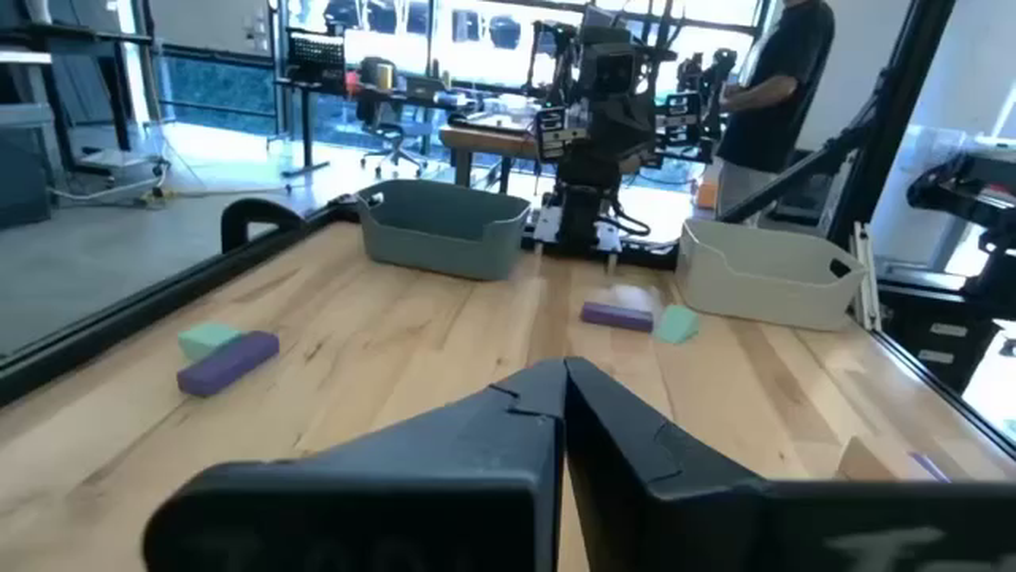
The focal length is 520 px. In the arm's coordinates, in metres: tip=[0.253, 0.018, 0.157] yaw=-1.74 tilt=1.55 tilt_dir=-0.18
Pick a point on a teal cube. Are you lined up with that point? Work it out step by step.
Teal cube: pixel (207, 336)
Where the gripper would land if lowered vertically: below the image
Error right in the image ~ -0.233 m
Error up in the image ~ 0.265 m
Image right, in the arm's axes = (cos(yaw), sin(yaw)) = (cos(-1.74), sin(-1.74)) = (-0.168, -0.986)
Image up, in the arm's axes = (-sin(yaw), cos(yaw)) = (0.986, -0.168)
Move = error right * image right + error up * image up = -0.233 * (-0.168, -0.986) + 0.265 * (0.986, -0.168) = (0.300, 0.185) m
Goal = tip + move = (0.253, 0.018) + (0.300, 0.185) = (0.553, 0.203) m
Length of the move = sqrt(0.300**2 + 0.185**2) = 0.352 m
Lined up (within 0.02 m)? 0.352 >= 0.02, so no
